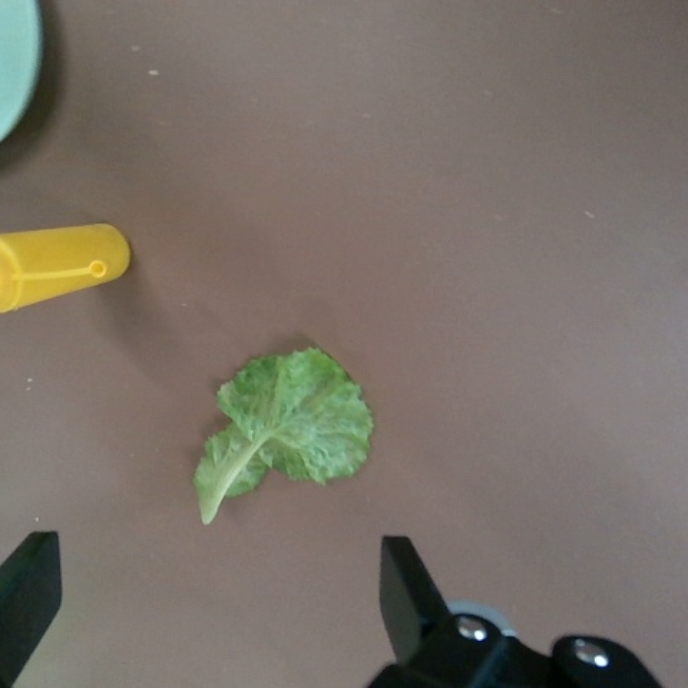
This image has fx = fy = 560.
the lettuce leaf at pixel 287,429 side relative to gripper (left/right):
right
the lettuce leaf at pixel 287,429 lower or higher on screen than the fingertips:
higher
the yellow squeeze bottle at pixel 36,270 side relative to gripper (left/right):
left
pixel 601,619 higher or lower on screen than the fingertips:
lower
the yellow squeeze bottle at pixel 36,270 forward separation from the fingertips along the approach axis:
18.3 cm
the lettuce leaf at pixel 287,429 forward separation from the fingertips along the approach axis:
27.0 cm
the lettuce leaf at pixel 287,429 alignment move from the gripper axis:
right: 3.4 cm; down: 3.7 cm
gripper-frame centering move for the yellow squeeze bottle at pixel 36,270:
left: 12.3 cm; up: 8.5 cm
